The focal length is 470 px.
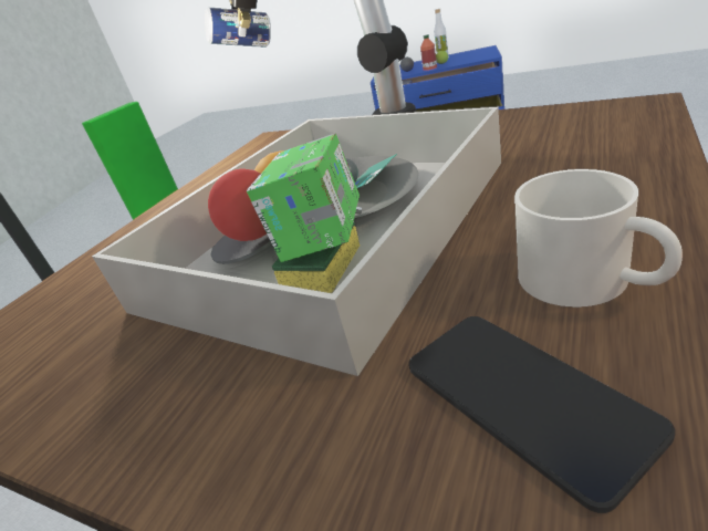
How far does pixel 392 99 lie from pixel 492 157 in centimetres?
28.4

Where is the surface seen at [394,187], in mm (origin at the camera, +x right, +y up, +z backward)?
(53, 102, -613)

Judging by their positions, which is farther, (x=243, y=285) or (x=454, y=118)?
(x=454, y=118)

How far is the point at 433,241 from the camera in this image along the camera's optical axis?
459mm

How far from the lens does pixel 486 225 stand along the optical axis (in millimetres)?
505

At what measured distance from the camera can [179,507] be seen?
0.300m

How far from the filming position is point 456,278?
43.8 cm

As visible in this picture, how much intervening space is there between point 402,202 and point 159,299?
30.3cm

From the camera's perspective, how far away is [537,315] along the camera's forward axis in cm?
37.3

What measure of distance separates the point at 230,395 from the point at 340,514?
14.2 cm

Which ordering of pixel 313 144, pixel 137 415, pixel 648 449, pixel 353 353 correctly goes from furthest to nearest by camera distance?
pixel 313 144 → pixel 137 415 → pixel 353 353 → pixel 648 449

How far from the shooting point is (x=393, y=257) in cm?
39.0

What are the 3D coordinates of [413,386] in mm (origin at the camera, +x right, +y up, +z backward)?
(43, -88, -341)

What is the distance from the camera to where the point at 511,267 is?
0.433 metres

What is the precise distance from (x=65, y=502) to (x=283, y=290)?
208 millimetres

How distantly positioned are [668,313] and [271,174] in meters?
0.342

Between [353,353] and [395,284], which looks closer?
[353,353]

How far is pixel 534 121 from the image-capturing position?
0.732 meters

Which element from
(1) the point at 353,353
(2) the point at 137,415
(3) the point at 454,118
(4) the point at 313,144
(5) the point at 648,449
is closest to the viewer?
(5) the point at 648,449

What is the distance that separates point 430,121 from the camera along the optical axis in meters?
0.640

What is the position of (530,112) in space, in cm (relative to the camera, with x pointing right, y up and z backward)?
(29.0, 25.1, -77.1)

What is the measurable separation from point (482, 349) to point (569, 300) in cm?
8.6
